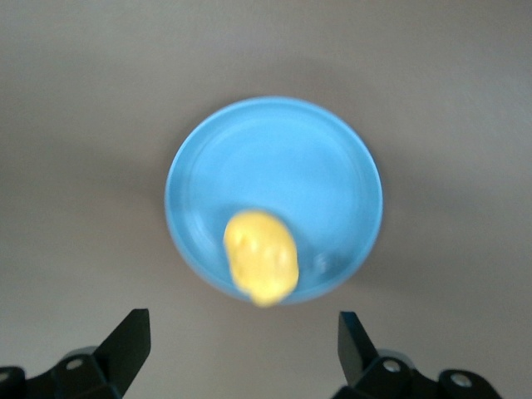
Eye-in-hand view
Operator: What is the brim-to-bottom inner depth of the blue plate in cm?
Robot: 1.6
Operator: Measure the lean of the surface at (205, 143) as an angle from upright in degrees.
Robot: 62
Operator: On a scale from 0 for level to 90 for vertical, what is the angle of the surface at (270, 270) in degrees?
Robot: 6
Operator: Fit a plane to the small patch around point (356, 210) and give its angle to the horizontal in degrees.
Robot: 18
